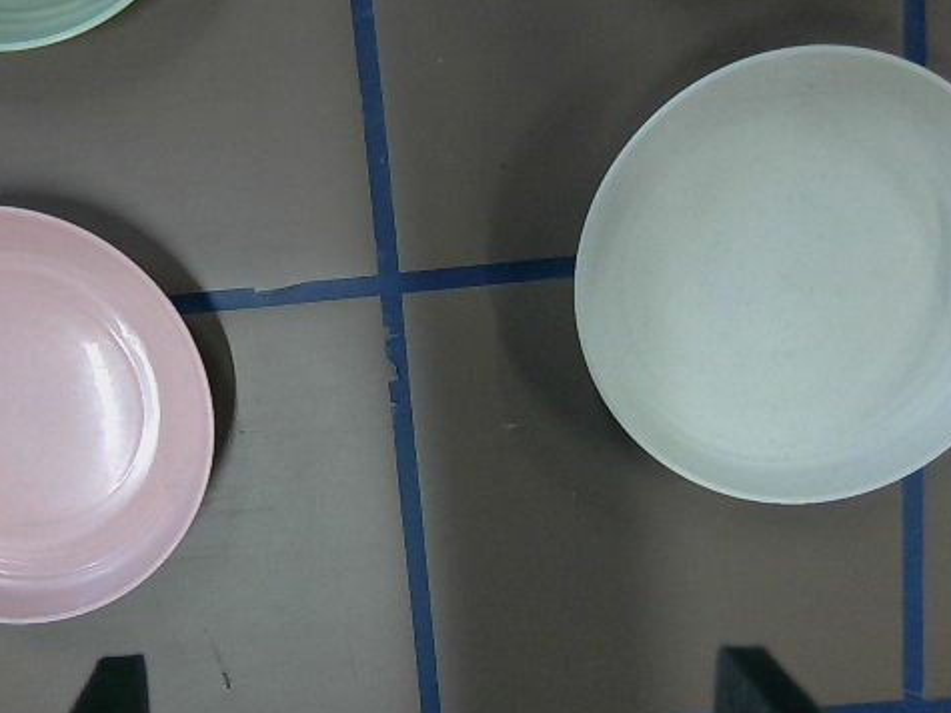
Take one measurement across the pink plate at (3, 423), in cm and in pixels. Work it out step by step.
Real size: about 20.4 cm
Edge pixels: (1, 209), (1, 621)
Size in the image = 621 - 209 = 412 px
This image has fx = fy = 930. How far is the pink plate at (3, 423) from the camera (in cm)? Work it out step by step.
Depth = focal length * real size / size in the image = 930 * 20.4 / 412 = 46.0 cm
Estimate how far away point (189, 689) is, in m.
0.48
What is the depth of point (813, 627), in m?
0.46
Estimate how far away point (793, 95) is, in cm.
40.2
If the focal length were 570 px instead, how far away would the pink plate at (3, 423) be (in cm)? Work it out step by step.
Depth = focal length * real size / size in the image = 570 * 20.4 / 412 = 28.2 cm
